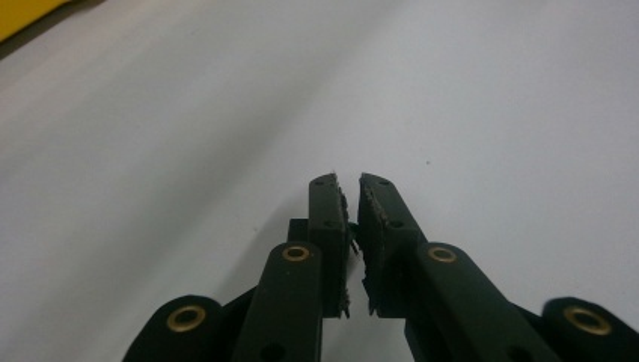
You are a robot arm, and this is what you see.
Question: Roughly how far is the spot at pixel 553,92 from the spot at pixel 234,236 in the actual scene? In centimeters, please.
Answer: 15.8 cm

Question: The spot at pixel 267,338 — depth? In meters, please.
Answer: 0.050 m

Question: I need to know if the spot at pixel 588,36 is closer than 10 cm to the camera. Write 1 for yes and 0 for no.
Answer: 0

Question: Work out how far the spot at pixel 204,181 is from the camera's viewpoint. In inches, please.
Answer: 5.0 in

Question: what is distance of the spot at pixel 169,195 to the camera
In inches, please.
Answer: 4.9 in

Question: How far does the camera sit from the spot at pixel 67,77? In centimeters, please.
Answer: 14.7 cm

